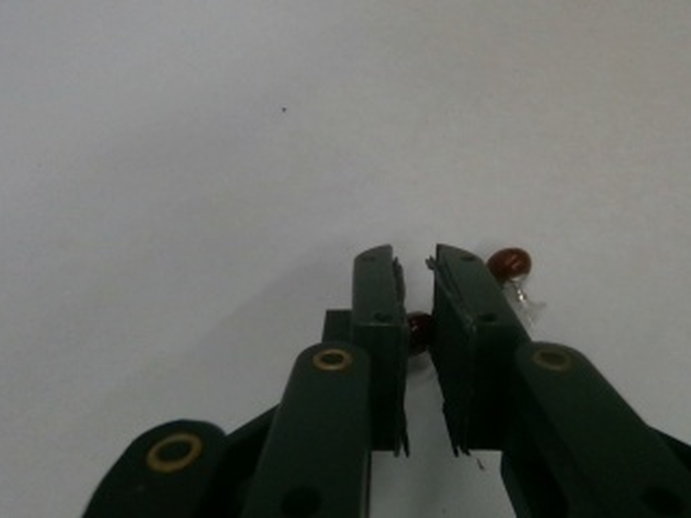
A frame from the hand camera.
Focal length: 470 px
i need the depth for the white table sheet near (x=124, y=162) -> 13.5 centimetres.
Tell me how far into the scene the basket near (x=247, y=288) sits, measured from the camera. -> I can't tell, because I don't see any basket.
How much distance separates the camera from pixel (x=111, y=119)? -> 14.1 centimetres.
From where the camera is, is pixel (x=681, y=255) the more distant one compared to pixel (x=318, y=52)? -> Nope.
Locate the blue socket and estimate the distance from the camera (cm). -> I'd need a view that shows the blue socket, and this one doesn't.
